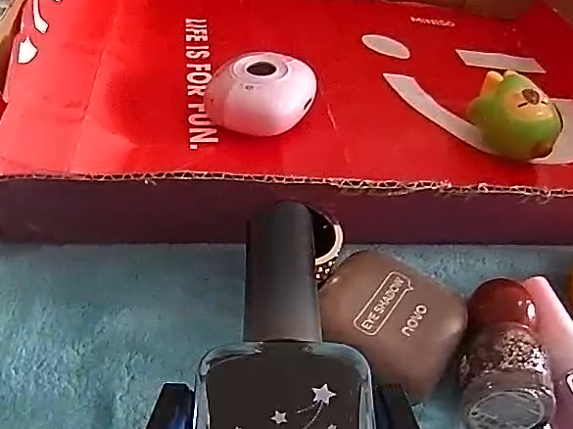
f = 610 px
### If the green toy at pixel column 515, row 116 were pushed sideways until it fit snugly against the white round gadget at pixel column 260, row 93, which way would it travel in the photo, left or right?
left

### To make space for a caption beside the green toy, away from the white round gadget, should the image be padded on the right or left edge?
right

